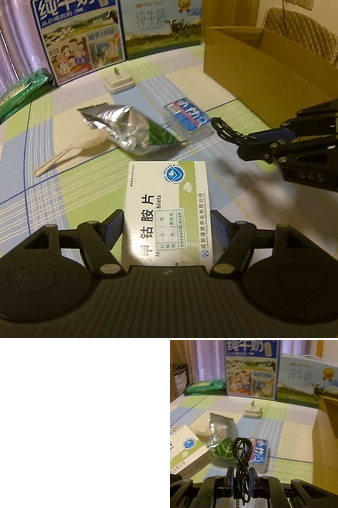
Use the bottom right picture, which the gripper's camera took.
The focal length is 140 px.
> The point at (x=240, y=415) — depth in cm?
roughly 51.6 centimeters
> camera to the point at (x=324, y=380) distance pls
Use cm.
roughly 51.4 centimeters
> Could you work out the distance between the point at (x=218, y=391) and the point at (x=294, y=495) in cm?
roughly 63.3 centimeters
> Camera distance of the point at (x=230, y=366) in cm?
roughly 57.5 centimeters
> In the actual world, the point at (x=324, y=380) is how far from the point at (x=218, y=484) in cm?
roughly 56.9 centimeters
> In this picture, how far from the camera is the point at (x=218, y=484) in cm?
roughly 8.8 centimeters
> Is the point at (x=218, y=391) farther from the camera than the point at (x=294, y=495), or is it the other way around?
the point at (x=218, y=391)
